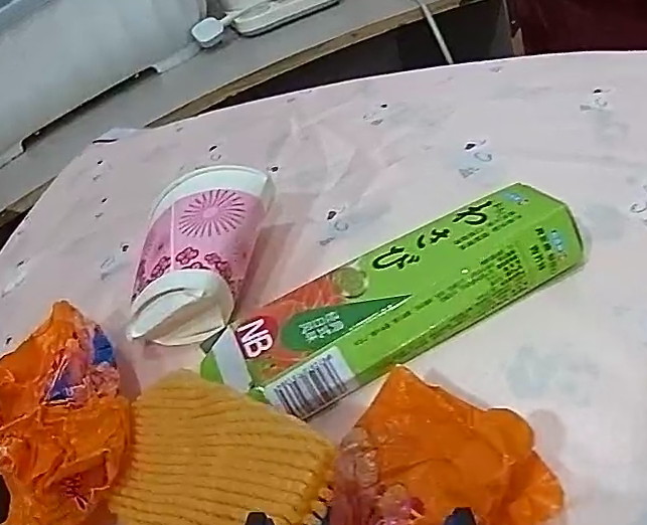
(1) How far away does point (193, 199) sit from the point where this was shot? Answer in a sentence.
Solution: Looking through the camera, point (193, 199) is about 32.1 cm away.
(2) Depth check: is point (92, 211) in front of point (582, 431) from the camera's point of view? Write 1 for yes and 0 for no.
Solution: 0
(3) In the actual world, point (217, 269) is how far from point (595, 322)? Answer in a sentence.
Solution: The direct distance between point (217, 269) and point (595, 322) works out to 16.7 cm.
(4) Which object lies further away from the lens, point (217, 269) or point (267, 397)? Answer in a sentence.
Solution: Measured from the camera, the farther of point (217, 269) and point (267, 397) is point (217, 269).
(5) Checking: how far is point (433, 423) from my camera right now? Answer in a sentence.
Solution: In camera coordinates, point (433, 423) has a depth of 20.1 cm.
